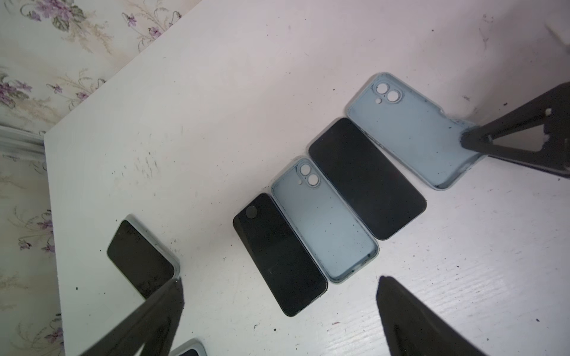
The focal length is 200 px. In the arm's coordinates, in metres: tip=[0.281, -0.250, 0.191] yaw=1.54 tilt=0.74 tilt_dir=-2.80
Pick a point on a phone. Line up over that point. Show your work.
Phone: at (367, 179)
Spot straight below the gripper: (322, 246)
Gap right in the image ≈ 0.061 m
Gap up in the image ≈ 0.079 m
Image right, in the arm's axes = (cos(yaw), sin(yaw)) = (cos(1.54), sin(1.54)) = (0.031, 1.000)
Image up, in the arm's axes = (-sin(yaw), cos(yaw)) = (-1.000, 0.031)
Move = gap right × image right + gap up × image up = 0.061 × (0.031, 1.000) + 0.079 × (-1.000, 0.031) = (-0.077, 0.063) m
Goal = tip + move = (0.281, -0.250) + (-0.077, 0.063) = (0.204, -0.187) m
Length of the move = √((-0.077)² + 0.063²) = 0.099 m
Lined up before the move (within 0.02 m)? 0.099 ≥ 0.02, so no
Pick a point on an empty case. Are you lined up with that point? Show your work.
Empty case: at (413, 132)
Spot straight below the gripper: (322, 246)
Gap right in the image ≈ 0.121 m
Gap up in the image ≈ 0.133 m
Image right, in the arm's axes = (cos(yaw), sin(yaw)) = (cos(1.54), sin(1.54)) = (0.031, 1.000)
Image up, in the arm's axes = (-sin(yaw), cos(yaw)) = (-1.000, 0.031)
Move = gap right × image right + gap up × image up = 0.121 × (0.031, 1.000) + 0.133 × (-1.000, 0.031) = (-0.129, 0.125) m
Goal = tip + move = (0.281, -0.250) + (-0.129, 0.125) = (0.152, -0.125) m
Length of the move = √((-0.129)² + 0.125²) = 0.180 m
Lined up (within 0.02 m)? 0.180 ≥ 0.02, so no
